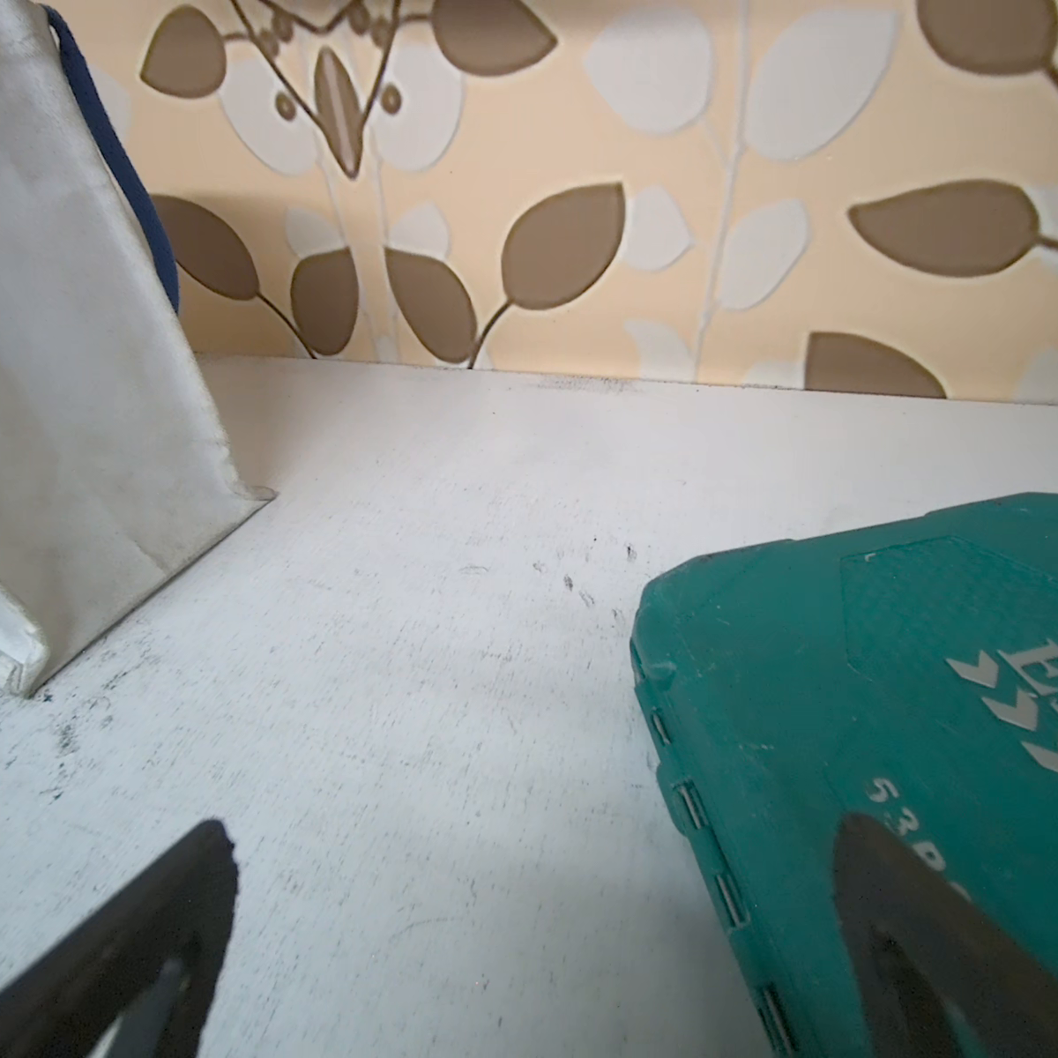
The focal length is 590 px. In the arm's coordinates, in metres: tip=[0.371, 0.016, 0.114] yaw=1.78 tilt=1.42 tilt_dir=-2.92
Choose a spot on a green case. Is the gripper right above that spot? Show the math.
Green case: pixel (981, 674)
Spot straight below the gripper: below the picture
Gap right in the picture: about 0.133 m
Gap up in the picture: about 0.072 m
Picture right, in the arm's axes = (cos(yaw), sin(yaw)) = (cos(1.78), sin(1.78)) = (-0.208, 0.978)
Picture up, in the arm's axes = (-sin(yaw), cos(yaw)) = (-0.978, -0.208)
Move = gap right * picture right + gap up * picture up = 0.133 * (-0.208, 0.978) + 0.072 * (-0.978, -0.208) = (-0.098, 0.115) m
New position = tip + move = (0.371, 0.016) + (-0.098, 0.115) = (0.273, 0.131) m
Length of the move = sqrt((-0.098)^2 + 0.115^2) = 0.151 m
Lined up (within 0.02 m)? 0.151 >= 0.02, so no
